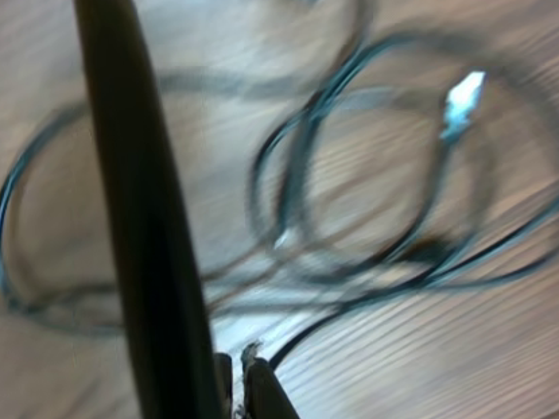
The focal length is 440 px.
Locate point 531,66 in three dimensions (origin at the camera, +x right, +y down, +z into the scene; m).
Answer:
(0.146, -0.083, 0.269)

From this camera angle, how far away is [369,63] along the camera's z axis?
24.5cm

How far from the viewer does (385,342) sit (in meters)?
0.300

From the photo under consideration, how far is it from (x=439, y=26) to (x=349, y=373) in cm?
22.2

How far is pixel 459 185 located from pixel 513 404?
19.1cm

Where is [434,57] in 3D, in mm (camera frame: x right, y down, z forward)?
(86, -85, 253)

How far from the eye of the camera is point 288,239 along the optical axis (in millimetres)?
261

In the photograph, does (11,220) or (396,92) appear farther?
(396,92)

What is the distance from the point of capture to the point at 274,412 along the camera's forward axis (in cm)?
6.7

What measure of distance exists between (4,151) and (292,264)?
6.66 inches

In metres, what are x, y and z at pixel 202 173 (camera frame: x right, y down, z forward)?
(-0.042, -0.020, 0.238)

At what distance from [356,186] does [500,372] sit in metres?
0.192

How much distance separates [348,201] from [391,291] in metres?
0.071

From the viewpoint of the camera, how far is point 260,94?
0.771 ft

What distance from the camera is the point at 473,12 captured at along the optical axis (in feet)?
0.824

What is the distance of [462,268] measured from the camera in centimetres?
29.7

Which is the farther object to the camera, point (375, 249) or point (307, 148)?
point (375, 249)

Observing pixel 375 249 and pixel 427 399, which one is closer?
pixel 375 249

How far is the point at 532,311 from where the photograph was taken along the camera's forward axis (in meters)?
0.322

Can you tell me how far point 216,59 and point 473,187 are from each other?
17.5cm

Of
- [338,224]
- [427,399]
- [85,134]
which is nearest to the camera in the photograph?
[85,134]

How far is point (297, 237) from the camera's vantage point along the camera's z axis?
26.3 centimetres

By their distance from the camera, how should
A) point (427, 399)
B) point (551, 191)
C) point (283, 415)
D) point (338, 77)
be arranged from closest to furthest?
point (283, 415) → point (338, 77) → point (551, 191) → point (427, 399)
